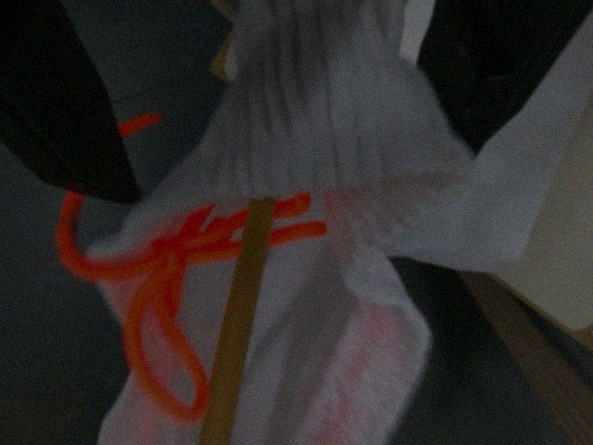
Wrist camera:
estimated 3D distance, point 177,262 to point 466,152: 3 in
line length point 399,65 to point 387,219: 1 in
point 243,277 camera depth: 3 in
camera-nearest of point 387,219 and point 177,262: point 387,219
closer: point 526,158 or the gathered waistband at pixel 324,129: the gathered waistband at pixel 324,129
